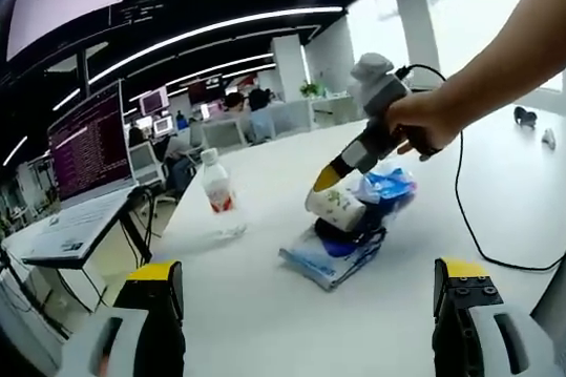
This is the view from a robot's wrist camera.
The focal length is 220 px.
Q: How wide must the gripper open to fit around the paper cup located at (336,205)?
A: About 5.9 cm.
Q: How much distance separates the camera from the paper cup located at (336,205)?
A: About 33.8 cm.
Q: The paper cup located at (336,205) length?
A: About 9.2 cm.
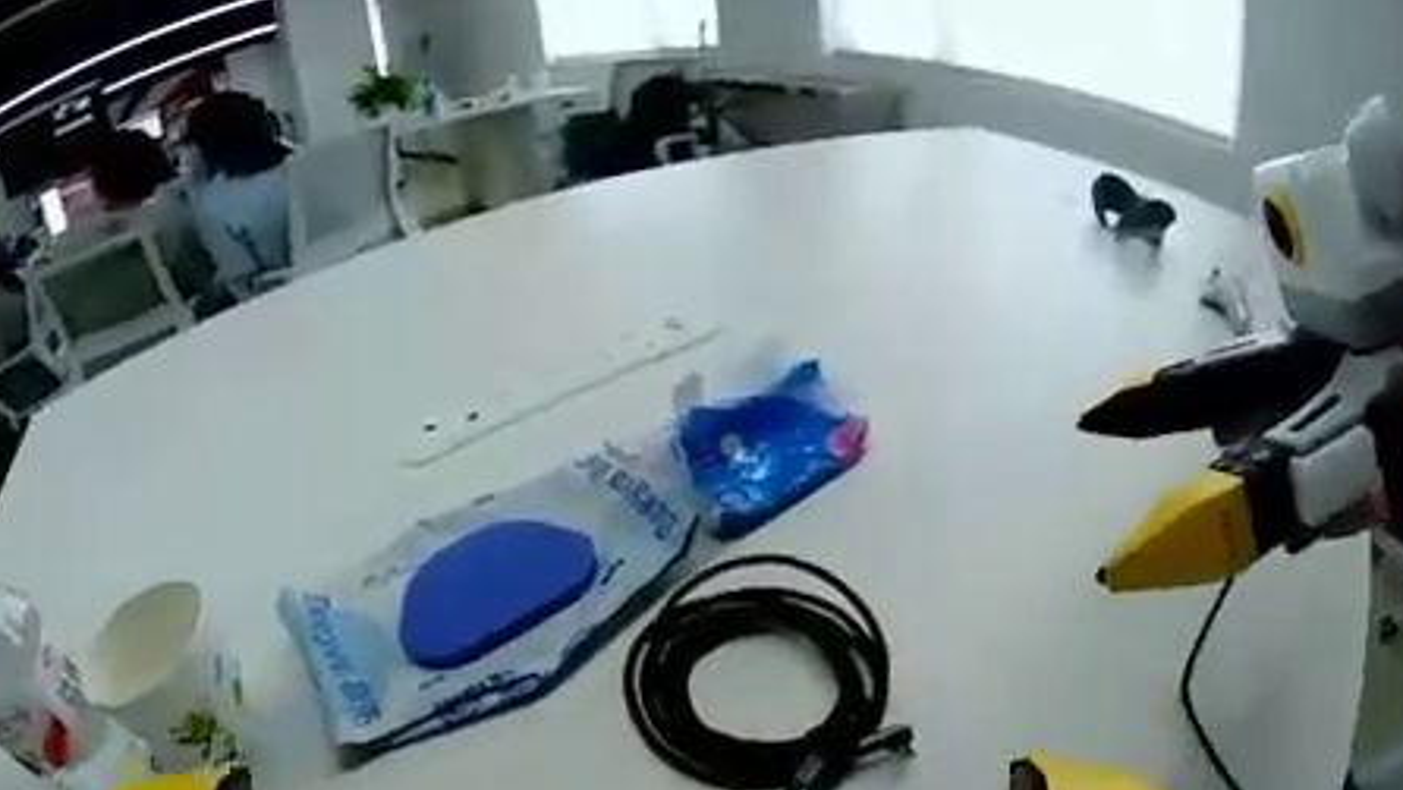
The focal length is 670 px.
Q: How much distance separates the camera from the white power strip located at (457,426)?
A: About 48.7 cm.
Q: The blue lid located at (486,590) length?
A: About 11.1 cm.
